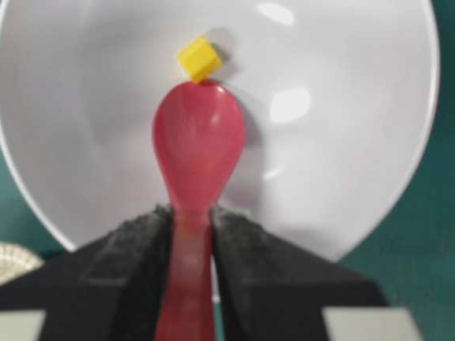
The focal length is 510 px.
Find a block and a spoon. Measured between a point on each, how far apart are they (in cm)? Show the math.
Block: pixel (199, 58), depth ≈ 21.3 cm
Spoon: pixel (197, 150), depth ≈ 19.6 cm
Offset in the image plane ≈ 4.0 cm
Depth offset = 21.3 − 19.6 = 1.7 cm
Straight-line distance = √(offset in the image plane² + depth offset²) = √(4.0² + 1.7²) = 4.3 cm
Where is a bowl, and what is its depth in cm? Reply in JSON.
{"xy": [345, 119], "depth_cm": 20.5}
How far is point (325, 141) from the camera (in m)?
0.210
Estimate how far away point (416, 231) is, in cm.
23.7
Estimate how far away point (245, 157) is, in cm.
22.9
